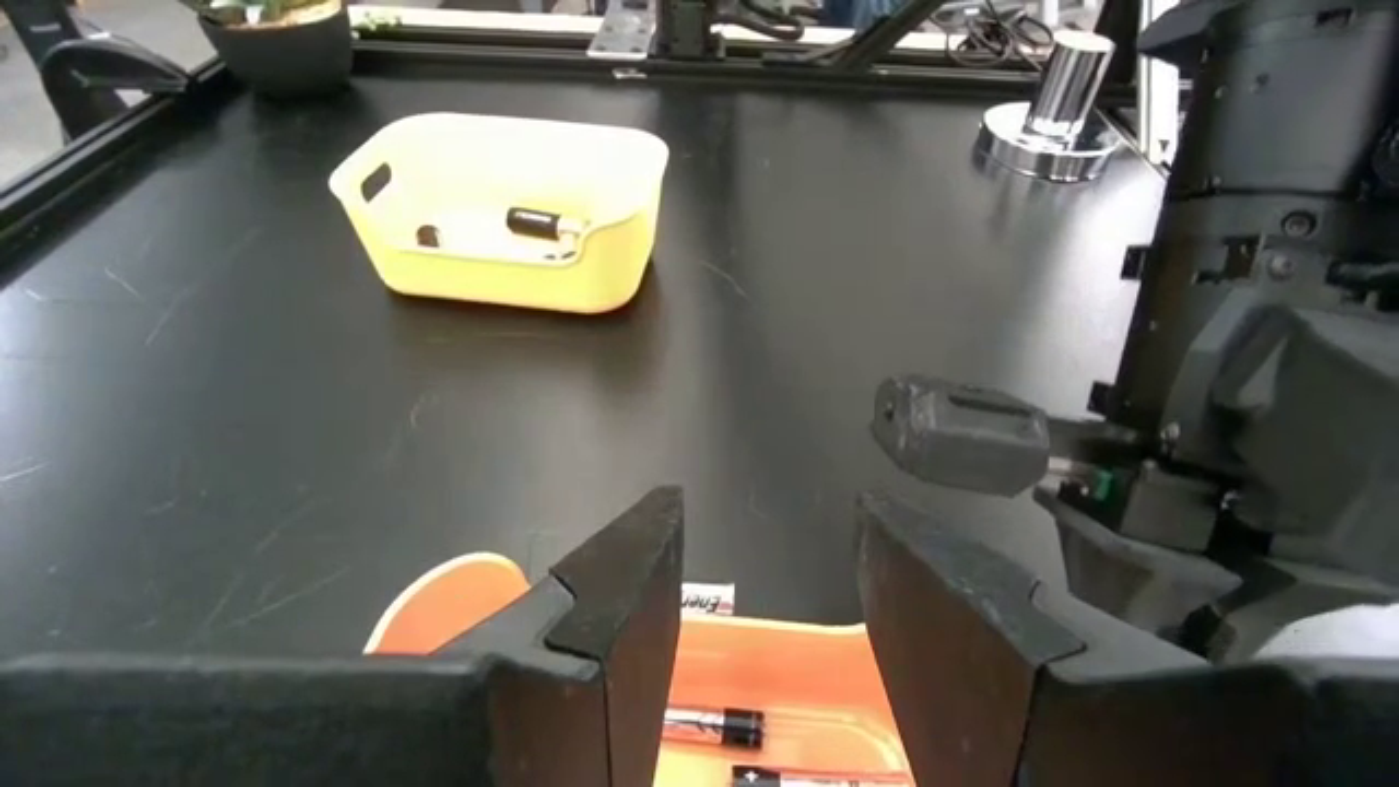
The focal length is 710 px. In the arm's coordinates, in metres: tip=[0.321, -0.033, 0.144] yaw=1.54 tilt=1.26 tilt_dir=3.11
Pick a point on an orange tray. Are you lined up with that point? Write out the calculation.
Orange tray: at (794, 670)
Where the gripper would land if lowered vertically: below the picture
Gap right in the picture: about 0.018 m
Gap up in the picture: about 0.042 m
Picture right, in the arm's axes = (cos(yaw), sin(yaw)) = (cos(1.54), sin(1.54)) = (0.031, 1.000)
Picture up, in the arm's axes = (-sin(yaw), cos(yaw)) = (-1.000, 0.031)
Move = gap right * picture right + gap up * picture up = 0.018 * (0.031, 1.000) + 0.042 * (-1.000, 0.031) = (-0.041, 0.019) m
Goal = tip + move = (0.321, -0.033) + (-0.041, 0.019) = (0.280, -0.014) m
Length of the move = sqrt((-0.041)^2 + 0.019^2) = 0.045 m
Lined up (within 0.02 m)? 0.045 >= 0.02, so no
